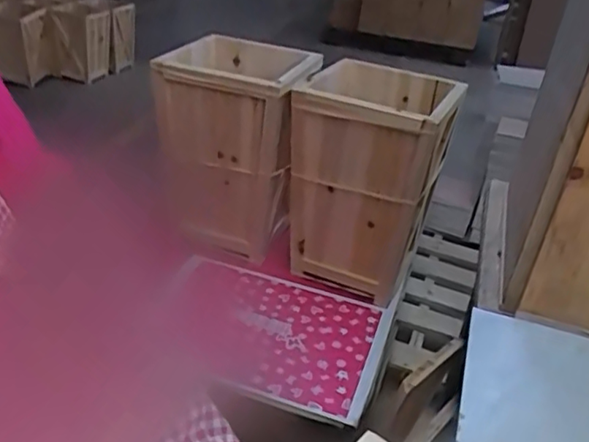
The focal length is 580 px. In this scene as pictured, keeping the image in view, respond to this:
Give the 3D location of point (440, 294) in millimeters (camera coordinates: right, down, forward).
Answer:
(426, 214, 1681)

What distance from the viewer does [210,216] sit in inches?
46.51

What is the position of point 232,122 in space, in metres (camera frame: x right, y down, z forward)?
(-0.111, -0.176, 1.032)

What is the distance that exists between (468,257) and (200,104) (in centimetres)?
121.0

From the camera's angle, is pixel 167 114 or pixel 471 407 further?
pixel 167 114

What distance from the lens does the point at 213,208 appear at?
116.7 cm

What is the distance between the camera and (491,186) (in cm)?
99.8

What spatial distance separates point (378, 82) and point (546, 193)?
0.57m

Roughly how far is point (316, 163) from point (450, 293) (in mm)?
850

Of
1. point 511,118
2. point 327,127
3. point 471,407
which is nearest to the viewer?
point 471,407

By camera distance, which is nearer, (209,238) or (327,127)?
(327,127)

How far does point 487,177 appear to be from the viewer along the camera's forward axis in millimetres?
1908

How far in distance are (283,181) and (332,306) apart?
25.0 cm

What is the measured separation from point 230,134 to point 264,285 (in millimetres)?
298

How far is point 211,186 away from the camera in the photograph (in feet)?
3.73

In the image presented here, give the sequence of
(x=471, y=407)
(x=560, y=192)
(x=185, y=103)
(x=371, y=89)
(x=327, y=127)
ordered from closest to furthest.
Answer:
(x=471, y=407) < (x=560, y=192) < (x=327, y=127) < (x=185, y=103) < (x=371, y=89)

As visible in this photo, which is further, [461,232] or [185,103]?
[461,232]

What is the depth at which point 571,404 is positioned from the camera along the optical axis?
1.717ft

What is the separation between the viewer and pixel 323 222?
3.459 feet

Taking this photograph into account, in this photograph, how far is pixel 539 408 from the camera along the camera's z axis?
0.52 meters

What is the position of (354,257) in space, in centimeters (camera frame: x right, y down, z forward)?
(11.1, 6.9, 106.9)

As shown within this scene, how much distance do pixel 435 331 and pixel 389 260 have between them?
58.3 centimetres

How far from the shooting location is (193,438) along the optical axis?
1.037 ft
